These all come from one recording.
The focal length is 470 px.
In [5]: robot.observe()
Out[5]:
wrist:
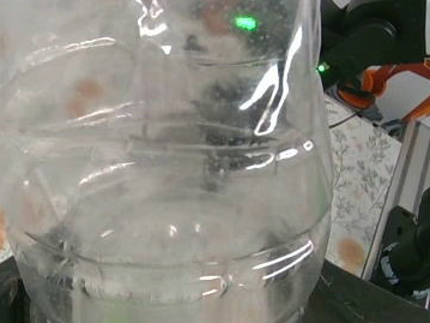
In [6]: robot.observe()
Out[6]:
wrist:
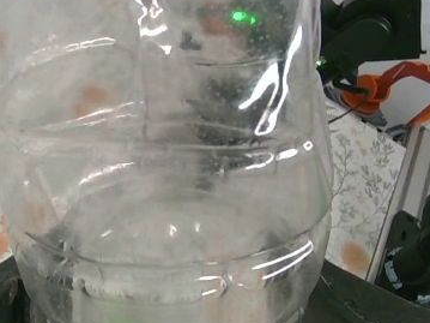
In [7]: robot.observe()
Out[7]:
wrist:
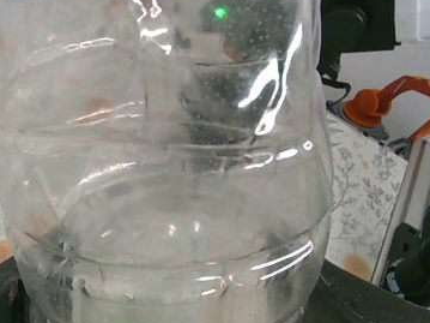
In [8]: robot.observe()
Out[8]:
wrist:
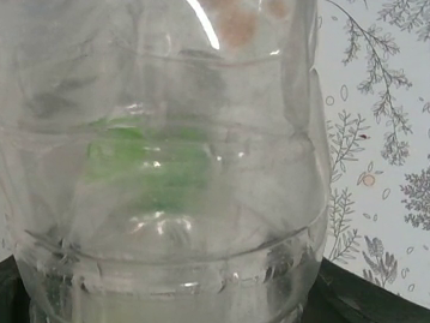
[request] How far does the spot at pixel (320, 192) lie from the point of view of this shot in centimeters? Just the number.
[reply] 34.2
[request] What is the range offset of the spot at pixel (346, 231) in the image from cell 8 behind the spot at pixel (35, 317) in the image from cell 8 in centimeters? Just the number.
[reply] 23.8
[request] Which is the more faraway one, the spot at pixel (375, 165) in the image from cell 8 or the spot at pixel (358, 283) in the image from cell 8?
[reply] spot at pixel (375, 165) in the image from cell 8
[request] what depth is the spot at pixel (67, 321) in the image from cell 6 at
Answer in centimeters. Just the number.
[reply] 9.2
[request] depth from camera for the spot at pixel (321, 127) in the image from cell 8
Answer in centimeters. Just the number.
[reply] 34.9
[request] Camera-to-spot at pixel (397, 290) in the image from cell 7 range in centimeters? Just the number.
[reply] 58.0
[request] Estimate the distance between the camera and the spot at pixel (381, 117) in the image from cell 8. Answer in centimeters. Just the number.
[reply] 34.2
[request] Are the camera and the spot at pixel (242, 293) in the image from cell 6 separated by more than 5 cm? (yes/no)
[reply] yes
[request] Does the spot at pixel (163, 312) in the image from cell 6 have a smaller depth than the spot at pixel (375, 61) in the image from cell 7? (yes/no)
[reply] yes
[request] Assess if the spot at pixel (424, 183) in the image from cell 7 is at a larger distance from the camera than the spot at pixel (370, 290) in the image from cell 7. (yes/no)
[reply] yes
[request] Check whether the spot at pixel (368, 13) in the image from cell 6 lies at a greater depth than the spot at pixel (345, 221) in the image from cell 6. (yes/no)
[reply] no
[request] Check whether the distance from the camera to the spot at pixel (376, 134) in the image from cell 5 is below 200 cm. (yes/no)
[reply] yes
